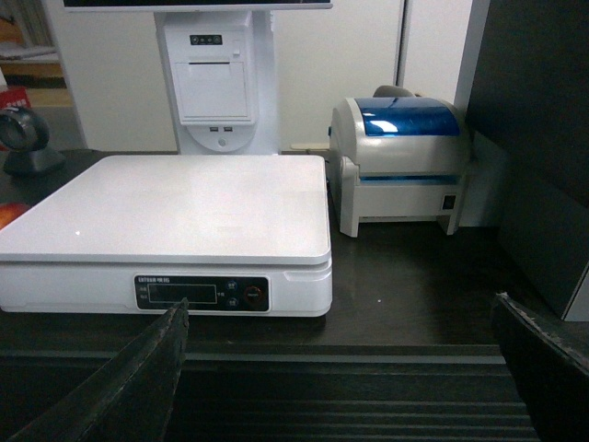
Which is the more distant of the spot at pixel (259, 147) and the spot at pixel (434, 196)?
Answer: The spot at pixel (259, 147)
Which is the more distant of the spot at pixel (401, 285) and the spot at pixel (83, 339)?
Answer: The spot at pixel (401, 285)
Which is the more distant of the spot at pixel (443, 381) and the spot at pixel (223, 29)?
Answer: The spot at pixel (223, 29)
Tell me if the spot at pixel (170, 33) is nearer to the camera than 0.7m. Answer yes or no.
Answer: Yes
